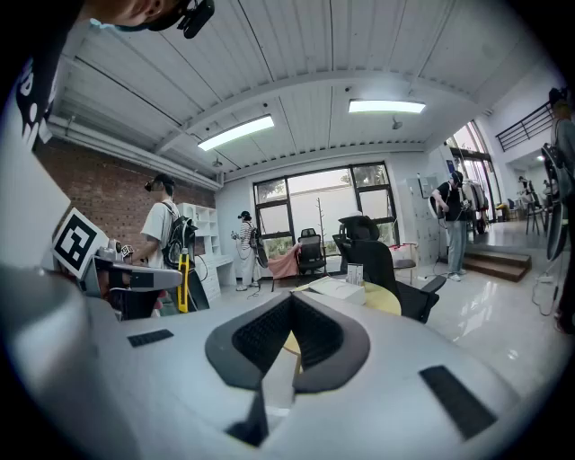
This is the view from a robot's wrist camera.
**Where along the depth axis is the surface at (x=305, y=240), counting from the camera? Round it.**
307 centimeters

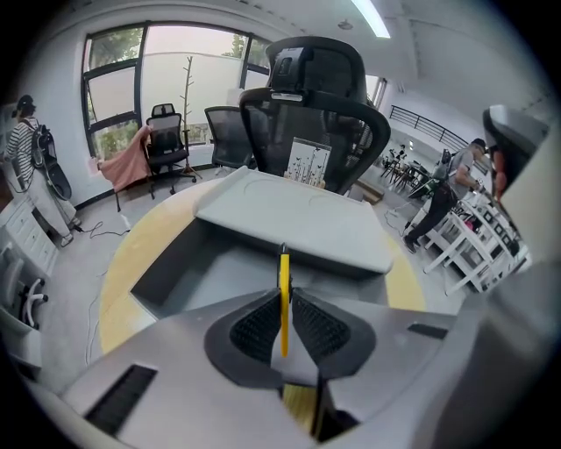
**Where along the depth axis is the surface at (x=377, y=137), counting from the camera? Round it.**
25 centimeters

